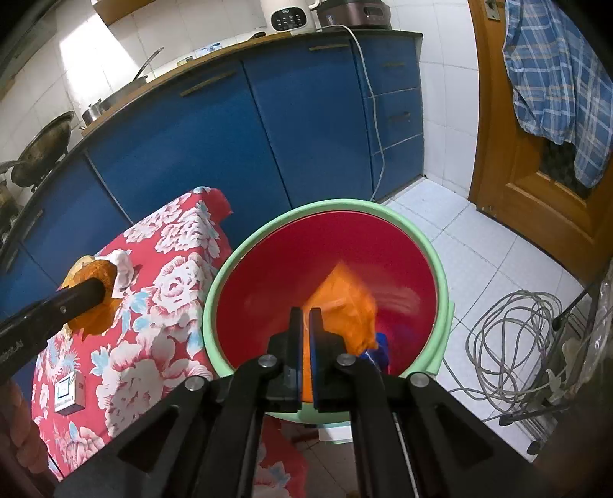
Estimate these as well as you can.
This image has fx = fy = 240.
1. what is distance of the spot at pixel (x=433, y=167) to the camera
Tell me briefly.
103.6 centimeters.
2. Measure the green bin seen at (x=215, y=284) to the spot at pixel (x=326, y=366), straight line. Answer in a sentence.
I'd say 20.1 centimeters.
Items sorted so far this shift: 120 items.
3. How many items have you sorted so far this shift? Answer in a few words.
120 items
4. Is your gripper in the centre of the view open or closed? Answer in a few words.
Nearly closed
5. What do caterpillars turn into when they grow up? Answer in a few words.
Butterflies or moths
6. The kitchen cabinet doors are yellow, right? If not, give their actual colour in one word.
Blue
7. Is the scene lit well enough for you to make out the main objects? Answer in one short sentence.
Yes, the scene is lit well enough to see the main objects clearly.
